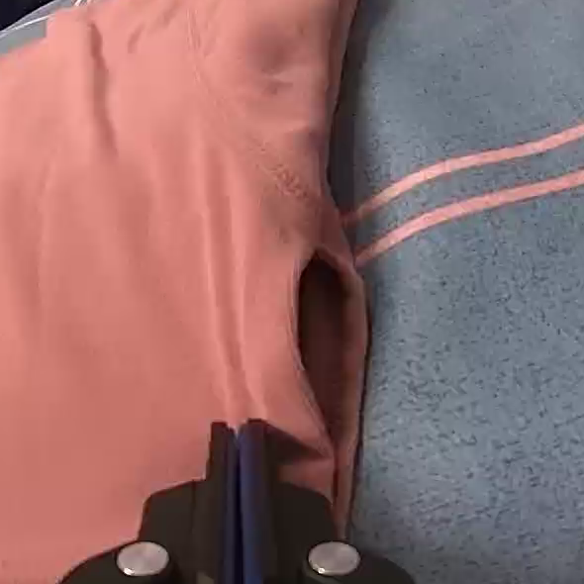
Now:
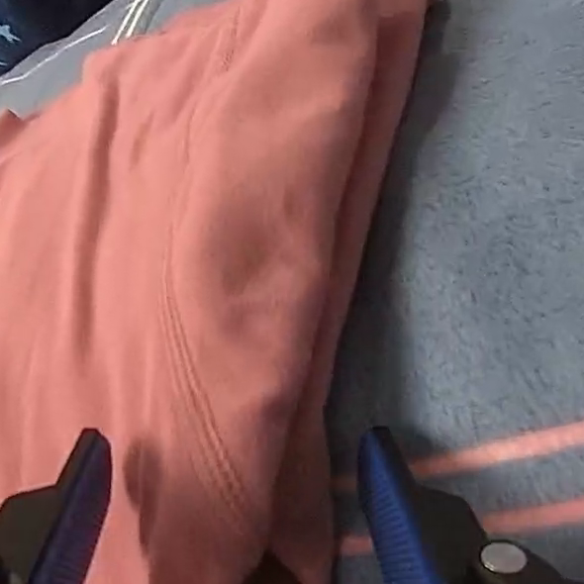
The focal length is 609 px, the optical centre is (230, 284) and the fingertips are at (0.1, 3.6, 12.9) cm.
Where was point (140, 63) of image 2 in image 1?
[113, 8]
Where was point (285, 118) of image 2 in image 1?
out of view
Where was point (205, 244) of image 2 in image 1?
[243, 50]
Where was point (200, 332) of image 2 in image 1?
[248, 97]
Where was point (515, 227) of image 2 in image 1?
[446, 59]
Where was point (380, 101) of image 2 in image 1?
[340, 2]
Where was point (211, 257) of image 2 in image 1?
[250, 56]
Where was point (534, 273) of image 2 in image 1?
[464, 79]
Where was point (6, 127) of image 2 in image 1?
out of view
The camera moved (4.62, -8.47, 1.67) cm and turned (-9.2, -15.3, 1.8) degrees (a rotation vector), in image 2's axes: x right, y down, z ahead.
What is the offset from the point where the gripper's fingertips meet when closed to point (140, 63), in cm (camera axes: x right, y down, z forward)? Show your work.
Same point in image 1: (113, 8)
Lens distortion: too large to triangulate
Depth ≈ 23.2 cm
Right of the camera ≈ -3.7 cm
Down from the camera ≈ -8.9 cm
From the fingertips = (right, down, depth) - fingertips = (-3.7, -8.9, 23.2) - (0.1, 3.6, 12.9) = (-3.8, -12.5, 10.3) cm
Between the fingers? no
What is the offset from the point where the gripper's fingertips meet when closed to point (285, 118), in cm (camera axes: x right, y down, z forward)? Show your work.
Same point in image 1: out of view, so can't triangulate
Depth ≈ 13.2 cm
Right of the camera = (x - centre x) · depth / focal length = (285 - 230) · 13.2 / 609 = 1.2 cm
Down from the camera = (y - centre y) · depth / focal length = (118 - 284) · 13.2 / 609 = -3.6 cm
From the fingertips = (right, down, depth) - fingertips = (1.2, -3.6, 13.2) - (0.1, 3.6, 12.9) = (1.1, -7.2, 0.3) cm
Between the fingers? no
